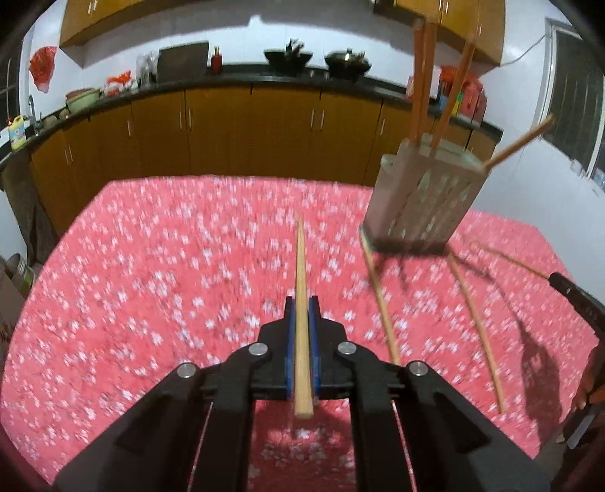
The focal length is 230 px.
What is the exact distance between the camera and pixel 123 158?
1130 mm

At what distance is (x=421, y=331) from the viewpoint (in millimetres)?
208

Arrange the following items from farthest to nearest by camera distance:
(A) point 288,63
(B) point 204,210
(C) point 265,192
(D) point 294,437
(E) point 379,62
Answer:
(E) point 379,62, (A) point 288,63, (C) point 265,192, (B) point 204,210, (D) point 294,437

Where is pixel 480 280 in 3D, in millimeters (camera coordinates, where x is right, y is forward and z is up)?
(271, 273, -50)

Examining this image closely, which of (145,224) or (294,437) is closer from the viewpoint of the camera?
(294,437)

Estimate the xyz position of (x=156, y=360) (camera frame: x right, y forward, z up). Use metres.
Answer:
(-0.125, 0.153, -0.098)

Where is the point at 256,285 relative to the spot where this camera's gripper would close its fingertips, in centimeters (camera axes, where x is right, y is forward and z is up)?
(-4.6, 9.9, -0.4)

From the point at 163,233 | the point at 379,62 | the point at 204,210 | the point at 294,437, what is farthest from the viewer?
the point at 379,62

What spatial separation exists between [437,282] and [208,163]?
4.595 ft

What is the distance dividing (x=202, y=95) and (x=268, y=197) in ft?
3.659

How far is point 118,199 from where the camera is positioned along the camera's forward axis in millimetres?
306

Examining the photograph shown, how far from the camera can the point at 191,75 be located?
1233 mm

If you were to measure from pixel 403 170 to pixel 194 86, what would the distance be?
129.2 centimetres

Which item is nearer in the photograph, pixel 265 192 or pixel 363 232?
pixel 363 232

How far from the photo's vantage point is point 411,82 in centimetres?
139.5

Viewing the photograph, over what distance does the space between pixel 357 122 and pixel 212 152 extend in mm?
894

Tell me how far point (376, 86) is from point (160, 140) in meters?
1.656

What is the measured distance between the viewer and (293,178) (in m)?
1.456

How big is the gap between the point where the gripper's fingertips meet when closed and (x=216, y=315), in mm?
107

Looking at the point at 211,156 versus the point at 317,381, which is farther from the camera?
the point at 211,156

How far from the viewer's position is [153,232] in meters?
0.264

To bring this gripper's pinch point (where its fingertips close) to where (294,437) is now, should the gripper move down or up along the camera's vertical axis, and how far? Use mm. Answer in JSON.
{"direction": "down", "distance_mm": 106}

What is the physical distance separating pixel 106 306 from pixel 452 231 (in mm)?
438

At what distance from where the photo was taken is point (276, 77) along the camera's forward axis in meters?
1.008

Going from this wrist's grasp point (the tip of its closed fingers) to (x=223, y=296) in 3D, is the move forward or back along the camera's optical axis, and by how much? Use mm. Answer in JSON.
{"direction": "forward", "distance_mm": 83}

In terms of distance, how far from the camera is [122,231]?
0.256m

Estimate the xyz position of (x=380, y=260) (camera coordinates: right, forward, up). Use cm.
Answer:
(9.8, 27.8, -1.7)
